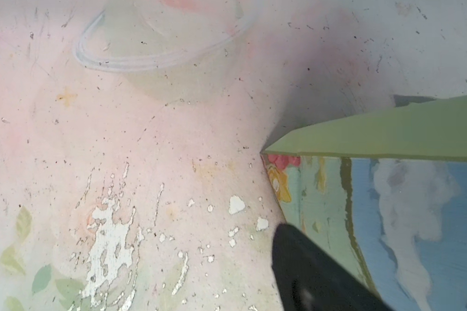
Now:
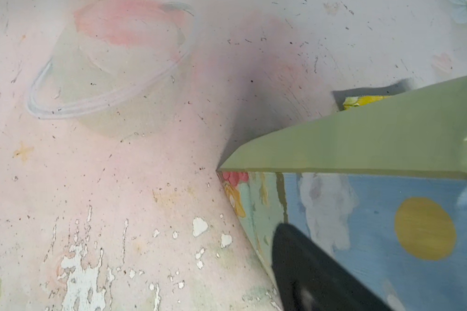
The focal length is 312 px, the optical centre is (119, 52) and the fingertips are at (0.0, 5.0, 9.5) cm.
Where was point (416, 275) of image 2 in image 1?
out of view
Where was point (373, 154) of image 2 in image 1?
out of view
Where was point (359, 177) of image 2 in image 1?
[465, 165]
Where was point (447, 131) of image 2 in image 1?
out of view
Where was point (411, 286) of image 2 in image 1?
out of view
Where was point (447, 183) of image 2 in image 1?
out of view
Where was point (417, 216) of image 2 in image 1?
out of view
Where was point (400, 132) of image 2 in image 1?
out of view
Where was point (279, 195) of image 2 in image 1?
[342, 180]
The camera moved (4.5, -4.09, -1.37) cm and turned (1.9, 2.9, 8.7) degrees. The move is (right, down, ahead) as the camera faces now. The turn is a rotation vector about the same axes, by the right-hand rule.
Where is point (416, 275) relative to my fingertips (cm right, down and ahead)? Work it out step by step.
Same point in image 1: out of view, so can't triangulate
Estimated depth ≈ 16.7 cm
Right of the camera ≈ 16.1 cm
Down from the camera ≈ 11.1 cm
Offset = (right, down, depth) - fingertips = (16.1, 11.1, 16.7) - (0.0, 5.0, 9.5) = (16.1, 6.1, 7.2) cm
Between the fingers? no
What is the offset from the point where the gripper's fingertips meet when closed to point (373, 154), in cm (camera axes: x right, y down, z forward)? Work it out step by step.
Same point in image 1: out of view, so can't triangulate
Estimated depth ≈ 21.1 cm
Right of the camera ≈ 17.3 cm
Down from the camera ≈ 6.4 cm
Offset = (right, down, depth) - fingertips = (17.3, 6.4, 21.1) - (0.0, 5.0, 9.5) = (17.3, 1.4, 11.6) cm
Between the fingers? no
